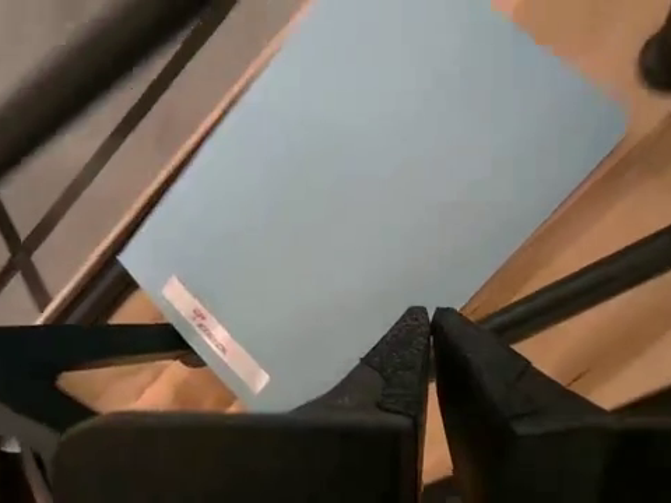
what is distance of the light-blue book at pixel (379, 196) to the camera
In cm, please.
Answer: Approx. 22.7 cm.
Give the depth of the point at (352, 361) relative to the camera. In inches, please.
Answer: Approx. 8.7 in.
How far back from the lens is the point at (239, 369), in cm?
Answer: Approx. 24.8 cm.
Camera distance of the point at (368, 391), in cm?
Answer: Approx. 6.7 cm.
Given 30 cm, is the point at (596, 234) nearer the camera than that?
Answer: Yes.
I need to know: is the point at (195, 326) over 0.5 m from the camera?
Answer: No.
